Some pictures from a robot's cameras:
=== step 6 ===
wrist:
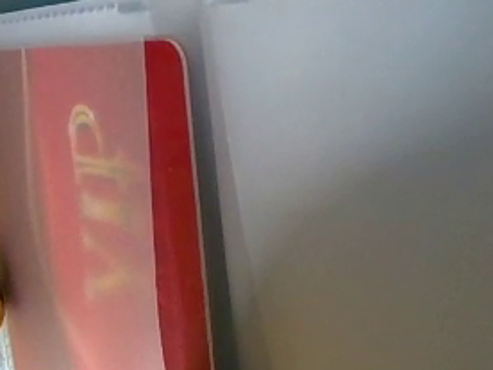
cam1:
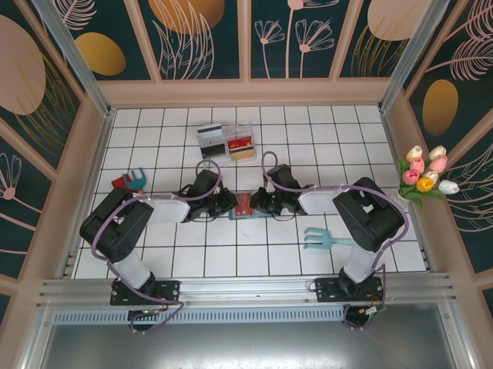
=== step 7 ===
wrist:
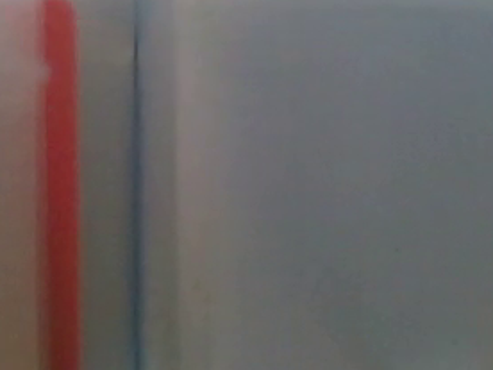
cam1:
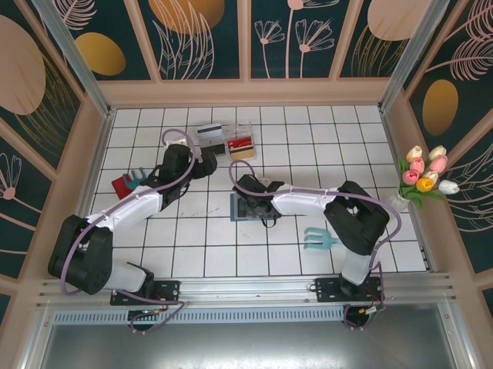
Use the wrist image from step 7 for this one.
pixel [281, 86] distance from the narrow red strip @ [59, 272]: 3.6 cm
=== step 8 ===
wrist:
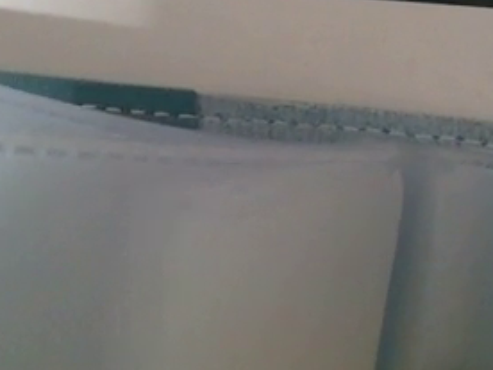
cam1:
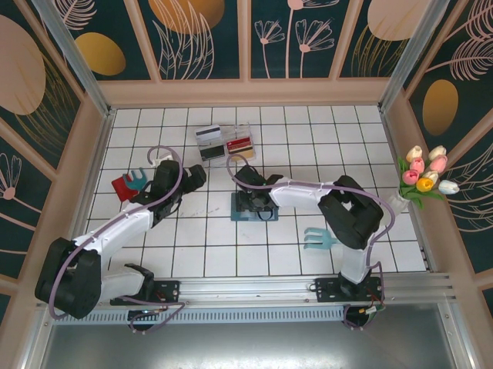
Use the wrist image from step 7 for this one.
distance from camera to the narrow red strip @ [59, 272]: 8.8 cm
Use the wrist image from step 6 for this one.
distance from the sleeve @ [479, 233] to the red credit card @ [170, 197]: 3.6 cm
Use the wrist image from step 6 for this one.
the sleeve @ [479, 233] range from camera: 6.9 cm
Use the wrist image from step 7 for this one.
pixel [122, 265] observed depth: 9.1 cm
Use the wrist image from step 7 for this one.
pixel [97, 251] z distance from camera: 8.9 cm
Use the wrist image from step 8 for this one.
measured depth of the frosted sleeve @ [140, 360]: 6.3 cm
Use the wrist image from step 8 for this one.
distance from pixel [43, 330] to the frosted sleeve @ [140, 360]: 0.9 cm
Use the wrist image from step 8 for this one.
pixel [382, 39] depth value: 9.1 cm
